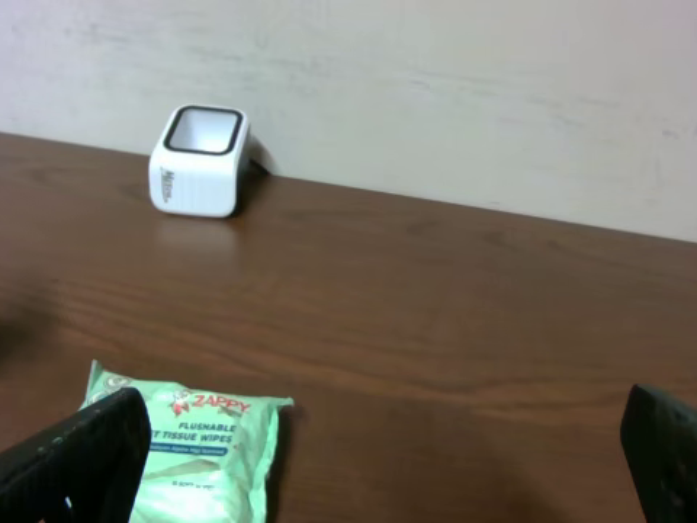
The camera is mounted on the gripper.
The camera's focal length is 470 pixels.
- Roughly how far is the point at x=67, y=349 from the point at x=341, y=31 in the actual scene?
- About 41.6 cm.
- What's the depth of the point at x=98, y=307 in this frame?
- About 37.1 cm from the camera.
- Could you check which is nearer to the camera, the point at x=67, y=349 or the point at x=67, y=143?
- That would be the point at x=67, y=349.
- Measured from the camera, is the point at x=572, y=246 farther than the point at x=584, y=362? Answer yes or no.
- Yes.
